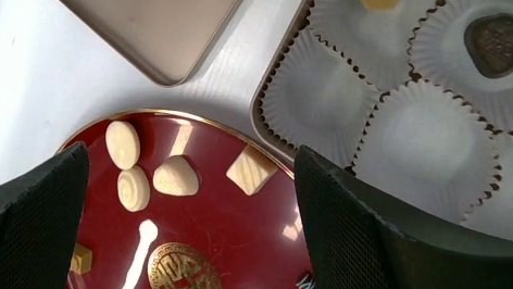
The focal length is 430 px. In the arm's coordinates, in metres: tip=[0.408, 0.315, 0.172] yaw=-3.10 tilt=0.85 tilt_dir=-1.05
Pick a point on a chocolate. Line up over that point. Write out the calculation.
Chocolate: pixel (499, 39)
Where the gripper would land: (296, 102)
Offset right in the picture: about 0.104 m
Offset up in the picture: about 0.041 m
Picture right, in the arm's axes = (cos(yaw), sin(yaw)) = (cos(-3.10), sin(-3.10)) = (-0.999, -0.042)
Picture up, in the arm's axes = (-sin(yaw), cos(yaw)) = (0.042, -0.999)
Move = offset right * picture right + offset up * picture up = 0.104 * (-0.999, -0.042) + 0.041 * (0.042, -0.999) = (-0.102, -0.045) m
New position = tip + move = (0.408, 0.315) + (-0.102, -0.045) = (0.306, 0.270) m
Distance to move = sqrt((-0.102)^2 + (-0.045)^2) = 0.111 m
Lined up before moving (within 0.02 m)? 0.111 >= 0.02, so no
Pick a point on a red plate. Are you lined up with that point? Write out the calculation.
Red plate: pixel (224, 249)
Where the gripper would land: (296, 102)
Offset right in the picture: about -0.054 m
Offset up in the picture: about -0.119 m
Picture right, in the arm's axes = (cos(yaw), sin(yaw)) = (cos(-3.10), sin(-3.10)) = (-0.999, -0.042)
Picture up, in the arm's axes = (-sin(yaw), cos(yaw)) = (0.042, -0.999)
Move = offset right * picture right + offset up * picture up = -0.054 * (-0.999, -0.042) + (-0.119) * (0.042, -0.999) = (0.049, 0.121) m
New position = tip + move = (0.408, 0.315) + (0.049, 0.121) = (0.457, 0.436) m
Distance to move = sqrt(0.049^2 + 0.121^2) = 0.131 m
Lined up (within 0.02 m)? 0.131 >= 0.02, so no
